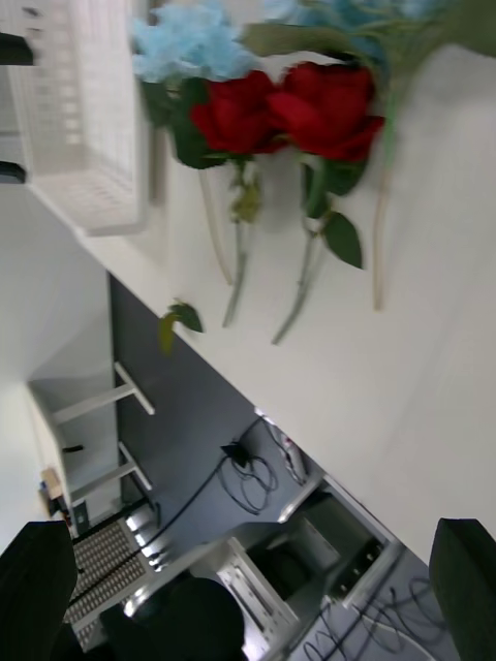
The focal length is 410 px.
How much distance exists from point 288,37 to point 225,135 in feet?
0.378

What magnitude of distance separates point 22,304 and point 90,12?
2245 mm

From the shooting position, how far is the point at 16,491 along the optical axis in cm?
336.9

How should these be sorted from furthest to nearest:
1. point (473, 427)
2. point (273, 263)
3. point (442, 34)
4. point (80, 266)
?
point (80, 266)
point (273, 263)
point (473, 427)
point (442, 34)

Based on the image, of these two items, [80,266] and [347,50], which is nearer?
[347,50]

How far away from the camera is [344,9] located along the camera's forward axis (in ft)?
0.789

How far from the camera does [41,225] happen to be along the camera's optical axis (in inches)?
91.15

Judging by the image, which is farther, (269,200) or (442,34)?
(269,200)

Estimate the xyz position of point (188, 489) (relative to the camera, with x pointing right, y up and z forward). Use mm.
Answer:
(-386, -1123, 2892)

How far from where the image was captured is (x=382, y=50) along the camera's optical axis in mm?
254

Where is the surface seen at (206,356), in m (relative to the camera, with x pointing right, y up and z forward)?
(-0.059, -0.041, 0.663)

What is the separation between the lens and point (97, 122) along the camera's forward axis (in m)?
0.679

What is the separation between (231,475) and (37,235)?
5.814ft

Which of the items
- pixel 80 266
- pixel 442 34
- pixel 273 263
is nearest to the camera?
pixel 442 34

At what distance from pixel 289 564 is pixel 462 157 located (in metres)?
0.621

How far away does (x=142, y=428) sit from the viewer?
3.266m

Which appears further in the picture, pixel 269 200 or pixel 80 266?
pixel 80 266

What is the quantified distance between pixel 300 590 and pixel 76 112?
852mm

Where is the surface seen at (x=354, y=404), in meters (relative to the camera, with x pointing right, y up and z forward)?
(0.121, -0.078, 0.439)

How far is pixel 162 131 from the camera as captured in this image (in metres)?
0.561

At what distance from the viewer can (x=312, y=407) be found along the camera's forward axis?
0.494 meters

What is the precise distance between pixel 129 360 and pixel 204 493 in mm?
1093

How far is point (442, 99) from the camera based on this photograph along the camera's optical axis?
0.282 metres
